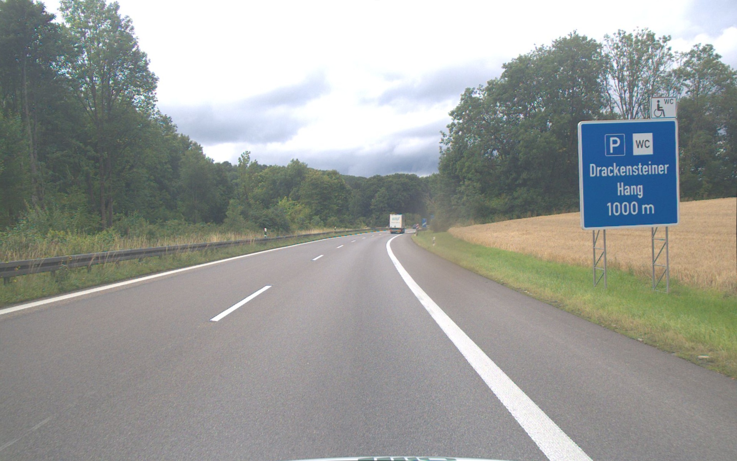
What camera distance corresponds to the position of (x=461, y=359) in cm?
751

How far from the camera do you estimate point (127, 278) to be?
1763 centimetres

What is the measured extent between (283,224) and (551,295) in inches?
1978

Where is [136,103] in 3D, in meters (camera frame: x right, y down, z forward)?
(-22.84, -11.25, 59.43)

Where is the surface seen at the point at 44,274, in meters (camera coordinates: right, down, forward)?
(-8.08, 1.11, 15.17)

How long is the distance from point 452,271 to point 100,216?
39.3 meters

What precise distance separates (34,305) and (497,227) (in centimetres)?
5944

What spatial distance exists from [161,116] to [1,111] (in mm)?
22579

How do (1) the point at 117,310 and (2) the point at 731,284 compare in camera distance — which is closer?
(1) the point at 117,310

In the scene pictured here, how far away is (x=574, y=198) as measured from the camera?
18.3 metres

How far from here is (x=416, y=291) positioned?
50.8ft

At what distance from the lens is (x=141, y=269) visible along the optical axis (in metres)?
19.0

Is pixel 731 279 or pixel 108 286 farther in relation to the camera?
pixel 731 279

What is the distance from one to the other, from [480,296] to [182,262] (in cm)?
1270

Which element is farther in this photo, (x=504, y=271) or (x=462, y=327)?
(x=504, y=271)

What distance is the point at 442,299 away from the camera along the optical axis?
13.6m

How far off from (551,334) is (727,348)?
2.34 metres

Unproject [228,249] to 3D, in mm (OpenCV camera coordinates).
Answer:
(-7382, 1118, 31295)

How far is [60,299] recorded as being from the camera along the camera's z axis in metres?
12.7

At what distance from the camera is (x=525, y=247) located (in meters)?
39.4

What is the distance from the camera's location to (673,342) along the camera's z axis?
8626 mm

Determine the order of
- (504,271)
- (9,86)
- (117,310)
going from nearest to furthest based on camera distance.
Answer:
1. (117,310)
2. (504,271)
3. (9,86)

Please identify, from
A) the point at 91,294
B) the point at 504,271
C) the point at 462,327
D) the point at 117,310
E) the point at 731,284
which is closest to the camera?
the point at 462,327
